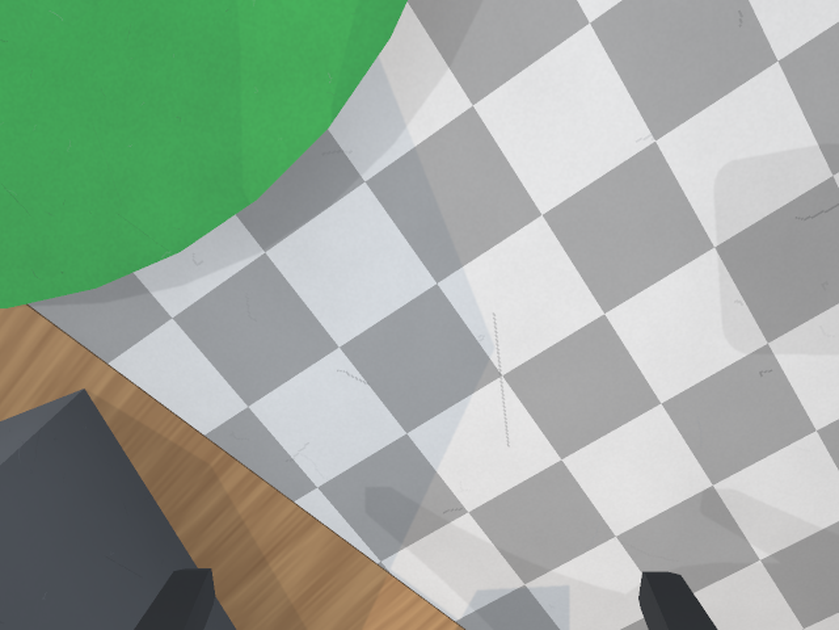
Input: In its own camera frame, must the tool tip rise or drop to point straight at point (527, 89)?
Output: up
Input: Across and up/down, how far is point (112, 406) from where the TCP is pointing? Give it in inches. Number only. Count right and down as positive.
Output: (-2.8, -0.2)
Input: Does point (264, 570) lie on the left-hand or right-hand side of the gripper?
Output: left
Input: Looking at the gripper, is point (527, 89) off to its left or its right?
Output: right
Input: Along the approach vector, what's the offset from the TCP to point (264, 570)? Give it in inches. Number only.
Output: 1.8
